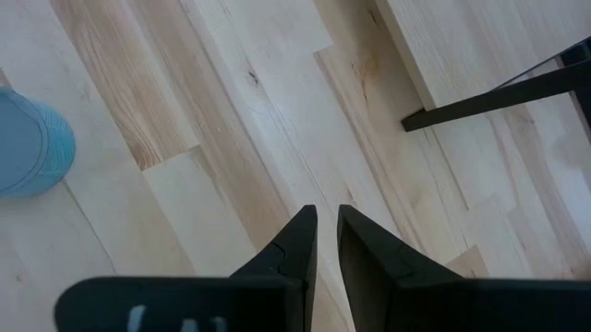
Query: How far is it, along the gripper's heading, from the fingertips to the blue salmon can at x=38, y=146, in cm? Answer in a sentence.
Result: Along the gripper's pointing direction, the blue salmon can at x=38, y=146 lies ahead of the fingertips by 6.7 centimeters.
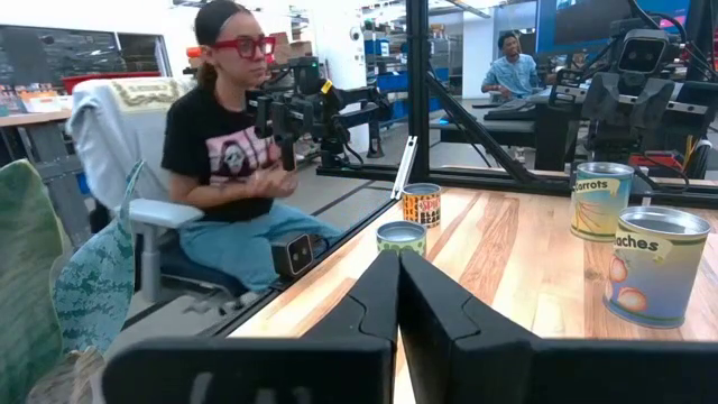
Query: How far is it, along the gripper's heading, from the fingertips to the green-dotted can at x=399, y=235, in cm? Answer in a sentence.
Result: Along the gripper's pointing direction, the green-dotted can at x=399, y=235 lies ahead of the fingertips by 29.9 centimeters.
